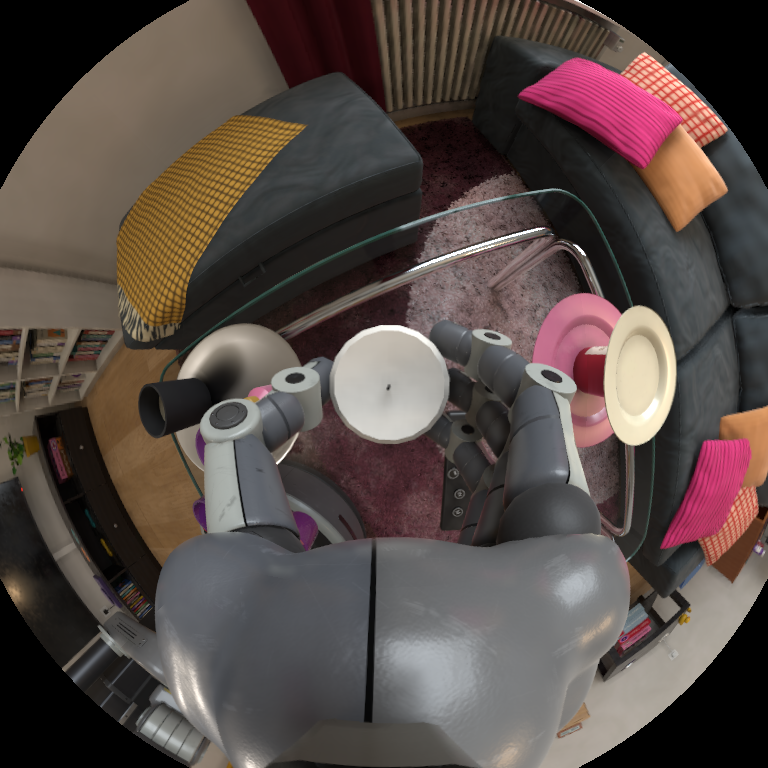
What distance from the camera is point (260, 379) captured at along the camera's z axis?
14.59 inches

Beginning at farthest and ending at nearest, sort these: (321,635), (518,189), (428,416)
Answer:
(518,189)
(428,416)
(321,635)

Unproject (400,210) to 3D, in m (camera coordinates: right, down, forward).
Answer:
(0.039, -0.415, 0.524)

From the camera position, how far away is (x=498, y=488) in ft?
0.276

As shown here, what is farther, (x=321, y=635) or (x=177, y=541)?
(x=177, y=541)

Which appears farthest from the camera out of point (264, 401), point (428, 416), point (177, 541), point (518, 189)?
point (177, 541)

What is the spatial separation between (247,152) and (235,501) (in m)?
0.682

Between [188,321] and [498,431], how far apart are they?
0.757 meters

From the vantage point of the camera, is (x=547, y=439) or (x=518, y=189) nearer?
(x=547, y=439)

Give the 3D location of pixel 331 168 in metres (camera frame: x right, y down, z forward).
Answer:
(-0.099, -0.406, 0.363)

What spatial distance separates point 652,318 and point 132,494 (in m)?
2.355

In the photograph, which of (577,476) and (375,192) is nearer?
(577,476)

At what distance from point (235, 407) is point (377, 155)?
512 millimetres

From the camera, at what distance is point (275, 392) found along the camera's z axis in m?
0.116

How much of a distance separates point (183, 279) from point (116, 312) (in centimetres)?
97.8

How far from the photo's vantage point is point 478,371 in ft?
0.385

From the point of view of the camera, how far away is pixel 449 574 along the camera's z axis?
0.086ft

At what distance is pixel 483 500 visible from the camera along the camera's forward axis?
0.108 metres

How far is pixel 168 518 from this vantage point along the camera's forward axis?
1013mm

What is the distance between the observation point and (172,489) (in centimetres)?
97.7

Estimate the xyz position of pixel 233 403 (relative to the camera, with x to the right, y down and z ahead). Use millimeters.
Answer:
(-66, 9, 100)

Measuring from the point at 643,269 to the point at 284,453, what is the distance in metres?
0.859

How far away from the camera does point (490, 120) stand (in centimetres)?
55.4
